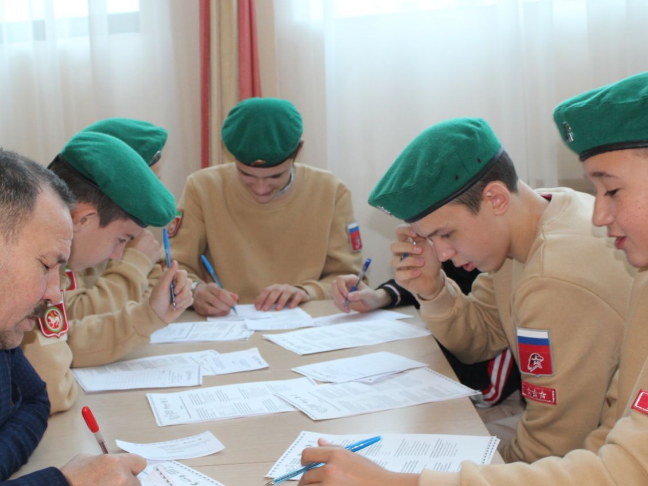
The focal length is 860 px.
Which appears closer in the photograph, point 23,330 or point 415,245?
point 23,330

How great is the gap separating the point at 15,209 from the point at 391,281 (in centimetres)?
164

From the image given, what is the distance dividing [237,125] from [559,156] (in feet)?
4.57

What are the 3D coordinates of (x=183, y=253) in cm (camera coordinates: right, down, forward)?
(-51, 4, 311)

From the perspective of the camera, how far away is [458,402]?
1.66m

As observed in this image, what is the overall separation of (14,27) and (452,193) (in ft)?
8.59

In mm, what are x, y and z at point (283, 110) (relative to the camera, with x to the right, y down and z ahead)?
(-136, -446, 2928)

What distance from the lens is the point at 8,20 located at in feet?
12.3

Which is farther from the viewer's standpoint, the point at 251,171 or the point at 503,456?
the point at 251,171

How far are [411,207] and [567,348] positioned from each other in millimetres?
441

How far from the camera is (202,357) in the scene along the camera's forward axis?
6.95ft

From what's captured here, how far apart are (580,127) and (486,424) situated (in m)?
1.02

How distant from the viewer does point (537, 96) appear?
11.5 feet

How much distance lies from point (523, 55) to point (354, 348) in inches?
71.7

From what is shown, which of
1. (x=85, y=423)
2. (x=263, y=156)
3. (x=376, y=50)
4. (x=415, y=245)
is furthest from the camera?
(x=376, y=50)

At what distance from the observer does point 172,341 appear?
230cm

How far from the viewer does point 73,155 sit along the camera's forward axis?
6.69 feet

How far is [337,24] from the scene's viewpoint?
363 centimetres

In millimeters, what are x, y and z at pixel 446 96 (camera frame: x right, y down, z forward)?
(503, -603, 3598)

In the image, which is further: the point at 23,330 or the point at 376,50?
the point at 376,50

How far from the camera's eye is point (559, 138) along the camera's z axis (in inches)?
140

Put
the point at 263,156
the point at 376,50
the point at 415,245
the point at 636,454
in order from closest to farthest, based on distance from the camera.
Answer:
the point at 636,454 → the point at 415,245 → the point at 263,156 → the point at 376,50

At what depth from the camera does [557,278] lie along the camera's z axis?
173cm
